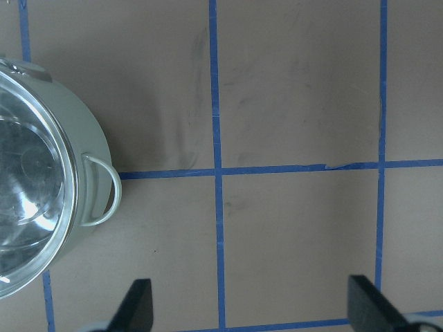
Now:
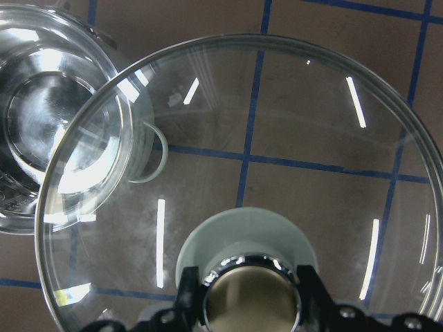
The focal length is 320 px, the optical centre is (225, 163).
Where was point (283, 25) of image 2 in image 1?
[233, 25]
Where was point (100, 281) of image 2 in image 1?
out of view
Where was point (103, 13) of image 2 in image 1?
[37, 45]
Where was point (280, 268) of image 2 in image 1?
moved
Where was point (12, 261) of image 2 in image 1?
out of view
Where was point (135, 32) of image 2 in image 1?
[75, 58]
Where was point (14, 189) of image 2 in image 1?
out of view
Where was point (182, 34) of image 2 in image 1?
[126, 52]
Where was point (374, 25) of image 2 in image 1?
[330, 8]
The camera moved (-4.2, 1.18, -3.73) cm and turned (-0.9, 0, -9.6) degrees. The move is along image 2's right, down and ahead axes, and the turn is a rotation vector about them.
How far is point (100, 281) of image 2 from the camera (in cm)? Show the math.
Match in image 1: out of view, so can't triangulate
Depth ≈ 24.4 cm
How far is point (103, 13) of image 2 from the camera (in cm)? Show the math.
Match in image 1: (37, 45)
Lens distortion: small
Corrected for the turn = (37, 45) rotated by (0.9, 0, 9.6) degrees = (59, 9)
Parallax in x = 59 − 103 = -44 px
Pixels from centre = 59 − 225 = -166 px
Depth = (focal length × move right − pixels from centre × move ahead) ÷ parallax = (320 × (-4.2) − (-166) × (-3.73)) ÷ (-44) = (-1344 − 619.18) ÷ (-44) = -1963.18 ÷ (-44) = 44.6 cm
